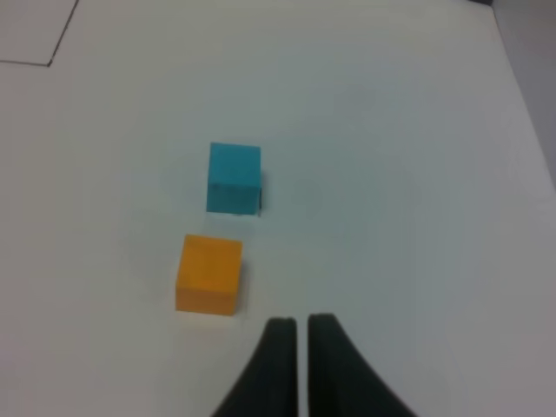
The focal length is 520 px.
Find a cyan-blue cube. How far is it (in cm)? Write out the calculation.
Pixel: (234, 176)
Edge pixels: (233, 214), (237, 144)
Size in pixels = √((237 − 233)² + (214 − 144)²) = 70 px
Real size ≈ 5.6 cm
Depth = focal length × real size / size in pixels = 520 × 5.6 / 70 = 41.6 cm
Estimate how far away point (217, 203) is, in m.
0.414
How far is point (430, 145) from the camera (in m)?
0.501
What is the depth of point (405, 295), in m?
0.401
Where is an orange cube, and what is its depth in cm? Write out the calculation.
Pixel: (208, 274)
Edge pixels: (204, 312), (213, 237)
Size in pixels = √((213 − 204)² + (312 − 237)²) = 76 px
Real size ≈ 5.3 cm
Depth = focal length × real size / size in pixels = 520 × 5.3 / 76 = 36.3 cm
